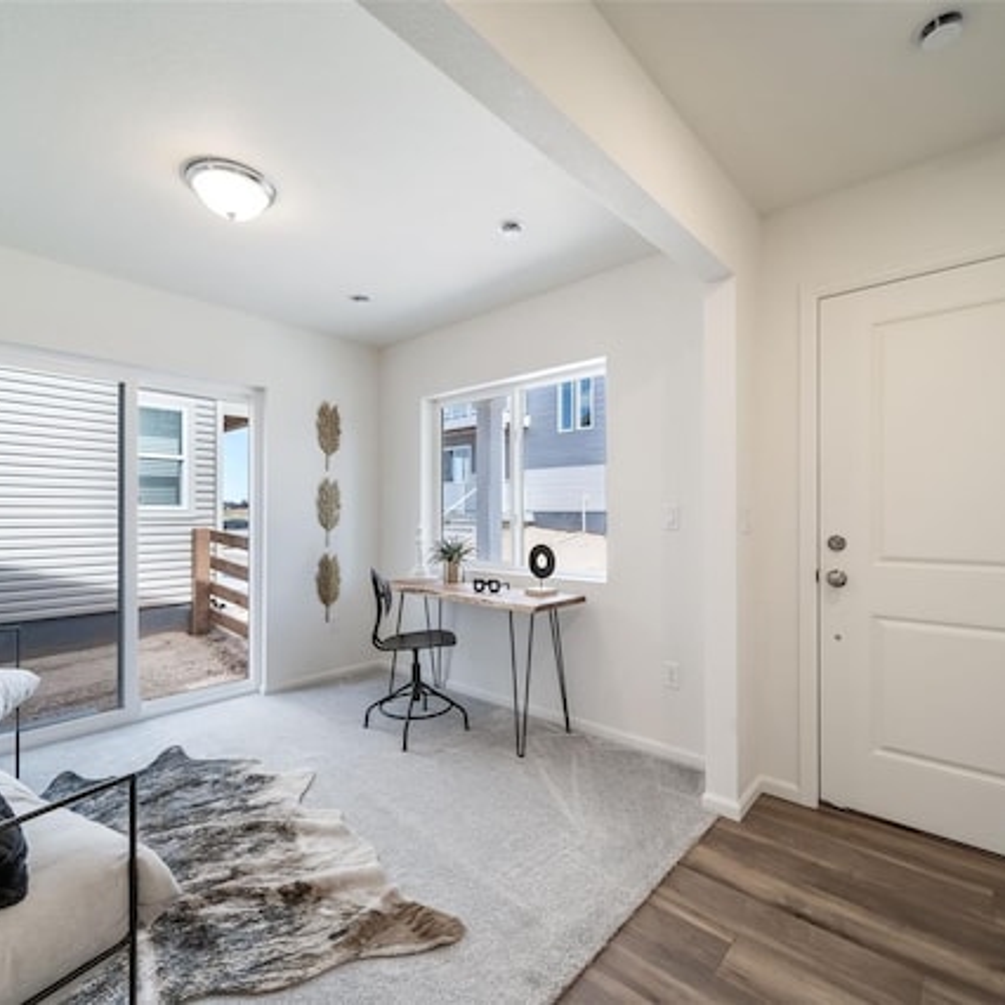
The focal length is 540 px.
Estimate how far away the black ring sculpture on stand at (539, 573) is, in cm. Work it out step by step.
Edge pixels: (543, 543), (541, 596)
Actual size ≈ 30.0 cm
Apparent size = √((543 - 541)² + (596 - 543)²) = 53 px
Distance from the camera = focal length · actual size / apparent size = 540 · 30.0 / 53 = 305.7 cm
